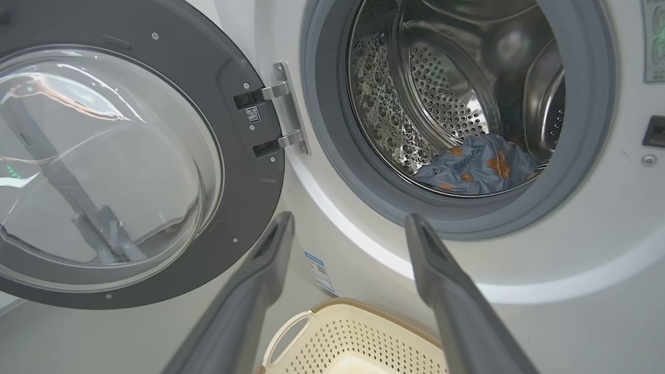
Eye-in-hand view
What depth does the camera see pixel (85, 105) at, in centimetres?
28.8
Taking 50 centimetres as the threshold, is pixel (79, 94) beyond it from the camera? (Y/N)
N.
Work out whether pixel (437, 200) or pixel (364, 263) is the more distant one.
pixel (364, 263)
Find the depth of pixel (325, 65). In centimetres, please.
34.7
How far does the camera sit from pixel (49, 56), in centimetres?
26.5
